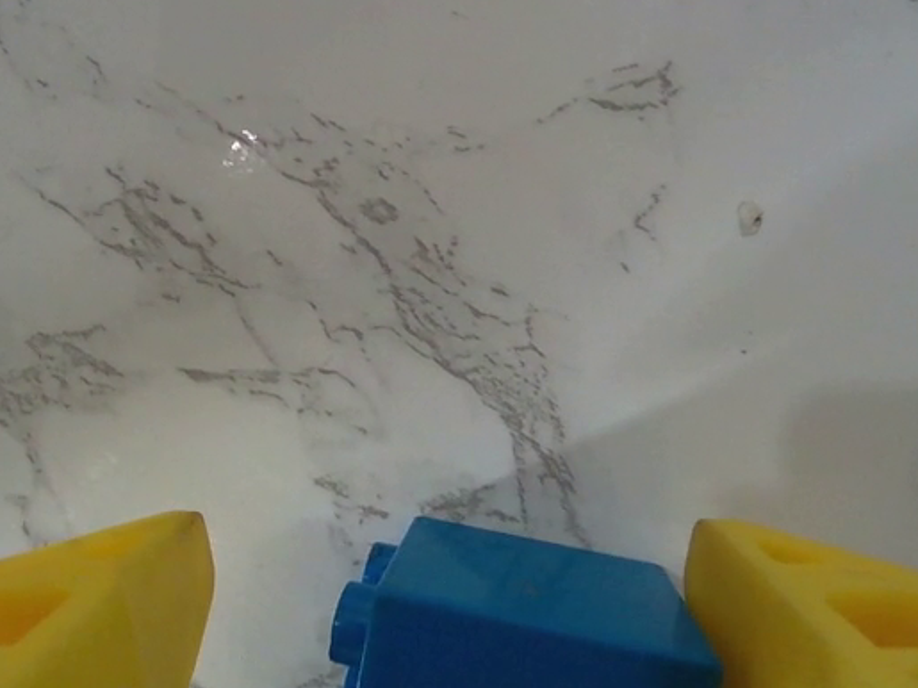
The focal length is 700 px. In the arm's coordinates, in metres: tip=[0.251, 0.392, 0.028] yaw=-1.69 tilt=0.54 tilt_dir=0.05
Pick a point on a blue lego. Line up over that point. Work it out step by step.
Blue lego: pixel (526, 630)
Going straight down, the gripper lands at: (449, 552)
Error right in the image ~ 0.011 m
Error up in the image ~ -0.004 m
Image right, in the arm's axes = (cos(yaw), sin(yaw)) = (cos(-1.69), sin(-1.69)) = (-0.119, -0.993)
Image up, in the arm's axes = (-sin(yaw), cos(yaw)) = (0.993, -0.119)
Move = error right * image right + error up * image up = 0.011 * (-0.119, -0.993) + (-0.004) * (0.993, -0.119) = (-0.005, -0.010) m
Goal = tip + move = (0.251, 0.392) + (-0.005, -0.010) = (0.246, 0.382) m
Distance to move = sqrt((-0.005)**2 + (-0.010)**2) = 0.011 m
Lined up already (within 0.02 m)? 0.011 < 0.02, so yes
